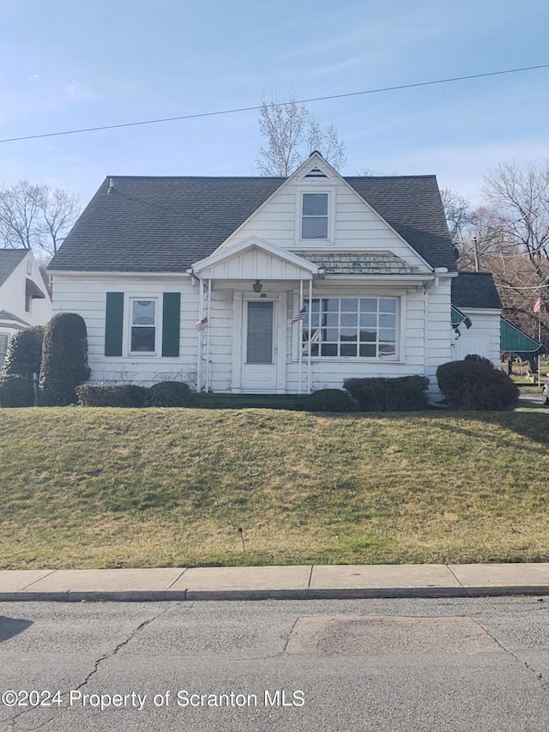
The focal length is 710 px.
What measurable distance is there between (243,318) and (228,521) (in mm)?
8493

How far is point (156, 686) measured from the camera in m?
5.02

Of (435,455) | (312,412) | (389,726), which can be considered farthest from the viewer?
(312,412)

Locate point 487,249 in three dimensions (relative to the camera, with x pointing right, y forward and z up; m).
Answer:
(16.40, 54.66, 8.98)

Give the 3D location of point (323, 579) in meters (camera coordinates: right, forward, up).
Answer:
(0.56, 8.10, -2.44)

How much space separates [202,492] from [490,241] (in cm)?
4781

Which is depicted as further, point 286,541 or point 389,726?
point 286,541

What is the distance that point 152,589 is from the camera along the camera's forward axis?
25.8 ft

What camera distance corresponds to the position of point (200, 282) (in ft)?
57.4

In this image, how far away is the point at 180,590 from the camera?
780 centimetres

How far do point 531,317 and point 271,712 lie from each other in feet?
173

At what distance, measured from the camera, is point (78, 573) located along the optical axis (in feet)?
28.5

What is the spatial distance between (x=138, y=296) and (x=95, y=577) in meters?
11.2

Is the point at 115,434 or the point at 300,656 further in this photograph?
the point at 115,434

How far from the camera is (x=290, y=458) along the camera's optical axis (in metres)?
12.5

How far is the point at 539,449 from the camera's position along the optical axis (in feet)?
41.9

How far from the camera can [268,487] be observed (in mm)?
11492

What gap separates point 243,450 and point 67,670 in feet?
24.5

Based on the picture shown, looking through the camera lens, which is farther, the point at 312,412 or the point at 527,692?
the point at 312,412

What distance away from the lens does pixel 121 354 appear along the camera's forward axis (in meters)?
18.5

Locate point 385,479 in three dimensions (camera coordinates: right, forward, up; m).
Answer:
(1.83, 11.67, -1.86)

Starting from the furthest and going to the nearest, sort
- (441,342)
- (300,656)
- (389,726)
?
(441,342)
(300,656)
(389,726)

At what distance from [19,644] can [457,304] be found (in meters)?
21.2
